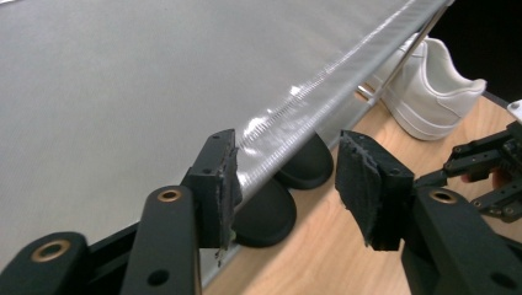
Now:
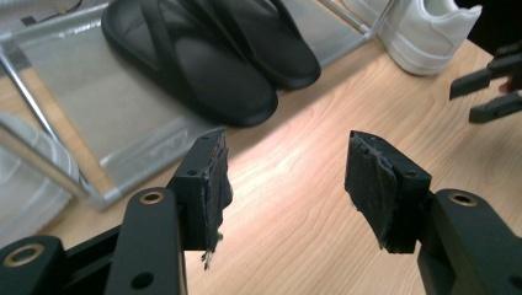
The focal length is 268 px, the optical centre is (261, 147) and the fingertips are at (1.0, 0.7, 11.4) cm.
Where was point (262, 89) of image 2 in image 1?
[282, 204]
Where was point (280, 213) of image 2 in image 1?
out of view
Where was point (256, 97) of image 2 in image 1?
[276, 213]
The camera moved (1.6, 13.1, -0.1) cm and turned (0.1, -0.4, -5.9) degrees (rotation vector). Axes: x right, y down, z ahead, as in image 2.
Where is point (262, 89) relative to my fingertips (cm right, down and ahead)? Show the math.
Match in image 1: (282, 204)
Lens distortion: small
Without the rotation = (282, 204) rotated by (-0.1, 0.4, 5.9) degrees = (278, 206)
Disparity in y = 206 - 89 = 117 px
Pixels from centre = 206 - 147 = 59 px
Depth = (focal length * move down - pixels from centre * move ahead) / disparity = (268 * 13.1 - 59 * (-0.1)) / 117 = (3510.8 - (-5.9)) / 117 = 3516.7 / 117 = 30.1 cm
Right of the camera = (x - centre x) * depth / focal length = (262 - 261) * 30.1 / 268 = 0.1 cm
Down from the camera = (y - centre y) * depth / focal length = (89 - 147) * 30.1 / 268 = -6.5 cm
Offset = (right, down, depth) - fingertips = (0.1, -6.5, 30.1) - (1.0, 0.7, 11.4) = (-0.9, -7.2, 18.7) cm
Between the fingers? no
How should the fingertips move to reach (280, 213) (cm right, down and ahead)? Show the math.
Match in image 1: out of view, so can't triangulate
Depth ≈ 27.9 cm
Right of the camera = (x - centre x) * depth / focal length = (280 - 261) * 27.9 / 268 = 2.0 cm
Down from the camera = (y - centre y) * depth / focal length = (213 - 147) * 27.9 / 268 = 6.9 cm
Offset = (right, down, depth) - fingertips = (2.0, 6.9, 27.9) - (1.0, 0.7, 11.4) = (1.0, 6.2, 16.5) cm
Between the fingers? no
